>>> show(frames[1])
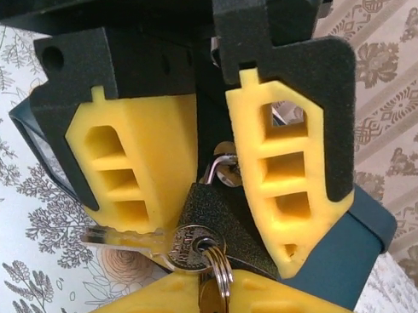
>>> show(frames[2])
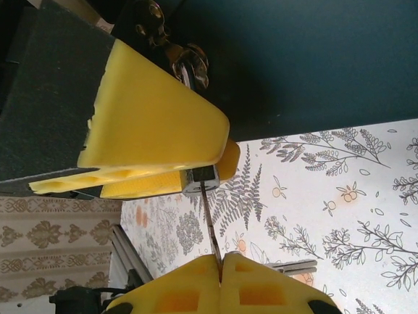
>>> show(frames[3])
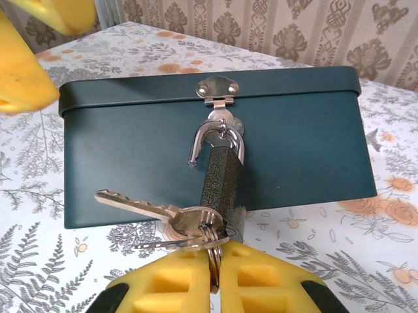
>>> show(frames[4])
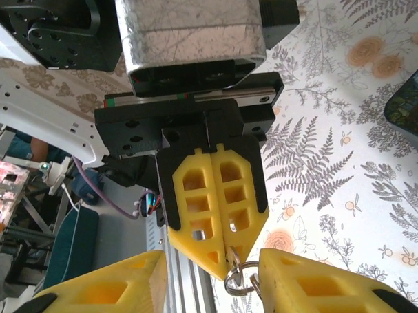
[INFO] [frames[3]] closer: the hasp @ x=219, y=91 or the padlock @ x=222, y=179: The padlock
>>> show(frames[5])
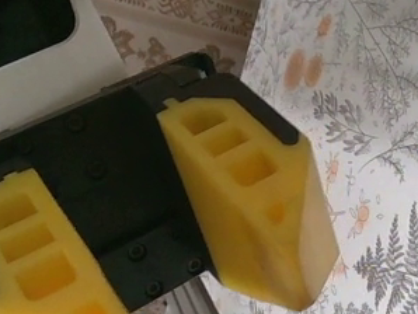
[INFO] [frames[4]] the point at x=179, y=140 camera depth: 12.9 cm
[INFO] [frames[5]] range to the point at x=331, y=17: 47.2 cm
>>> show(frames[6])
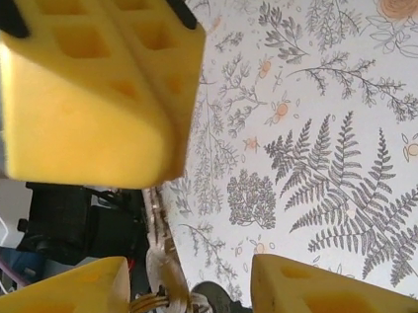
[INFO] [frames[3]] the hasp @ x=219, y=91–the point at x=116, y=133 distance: 5.9 cm
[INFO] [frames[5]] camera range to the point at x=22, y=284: 10.9 cm
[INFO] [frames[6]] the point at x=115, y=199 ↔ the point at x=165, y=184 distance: 8.2 cm
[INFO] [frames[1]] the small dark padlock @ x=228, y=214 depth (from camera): 9.8 cm
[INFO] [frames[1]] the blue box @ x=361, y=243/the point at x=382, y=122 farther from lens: The point at x=382, y=122
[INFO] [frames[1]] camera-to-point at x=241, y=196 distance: 10.3 cm
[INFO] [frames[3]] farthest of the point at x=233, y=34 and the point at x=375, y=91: The point at x=233, y=34
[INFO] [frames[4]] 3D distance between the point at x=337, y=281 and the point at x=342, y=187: 22.9 cm
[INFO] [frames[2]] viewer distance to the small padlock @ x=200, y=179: 9.1 cm
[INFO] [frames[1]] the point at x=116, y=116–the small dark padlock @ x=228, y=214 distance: 4.3 cm
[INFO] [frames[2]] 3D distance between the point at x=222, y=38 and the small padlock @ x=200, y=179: 4.4 cm
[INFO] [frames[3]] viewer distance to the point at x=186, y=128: 13.5 cm
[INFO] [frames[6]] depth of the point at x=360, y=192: 26.8 cm
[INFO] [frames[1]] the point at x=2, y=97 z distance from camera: 25.6 cm
